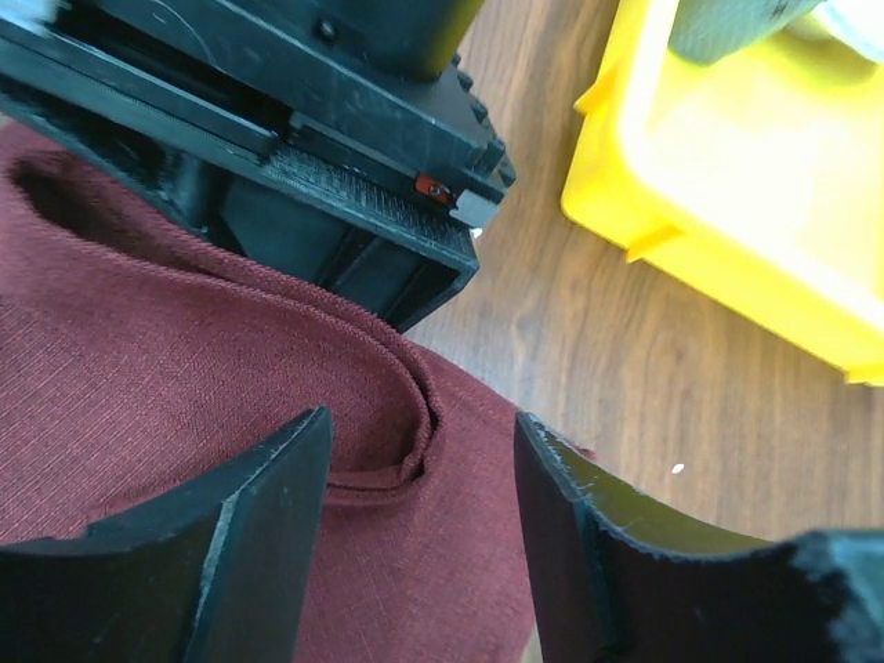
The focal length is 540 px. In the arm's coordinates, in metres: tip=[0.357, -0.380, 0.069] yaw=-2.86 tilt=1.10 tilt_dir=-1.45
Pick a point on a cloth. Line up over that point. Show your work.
Cloth: at (158, 351)
Going straight down, the gripper lands at: (391, 431)
Gap right in the image: about -0.075 m
Gap up in the image: about 0.024 m
Image right, in the arm's axes = (cos(yaw), sin(yaw)) = (cos(-2.86), sin(-2.86)) = (-0.961, -0.278)
Image up, in the arm's axes = (-sin(yaw), cos(yaw)) = (0.278, -0.961)
Move = gap right * image right + gap up * image up = -0.075 * (-0.961, -0.278) + 0.024 * (0.278, -0.961) = (0.079, -0.002) m
Target = tip + move = (0.357, -0.380) + (0.079, -0.002) = (0.436, -0.382) m
Length of the move = sqrt(0.079^2 + (-0.002)^2) = 0.079 m
Already lined up (within 0.02 m)? 0.079 >= 0.02, so no
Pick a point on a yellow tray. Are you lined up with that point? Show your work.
Yellow tray: at (732, 173)
Going straight down, the gripper lands at: (391, 431)
Gap right in the image: about 0.191 m
Gap up in the image: about 0.145 m
Image right, in the arm's axes = (cos(yaw), sin(yaw)) = (cos(-2.86), sin(-2.86)) = (-0.961, -0.278)
Image up, in the arm's axes = (-sin(yaw), cos(yaw)) = (0.278, -0.961)
Move = gap right * image right + gap up * image up = 0.191 * (-0.961, -0.278) + 0.145 * (0.278, -0.961) = (-0.143, -0.192) m
Target = tip + move = (0.357, -0.380) + (-0.143, -0.192) = (0.214, -0.572) m
Length of the move = sqrt((-0.143)^2 + (-0.192)^2) = 0.239 m
Lined up (within 0.02 m)? 0.239 >= 0.02, so no
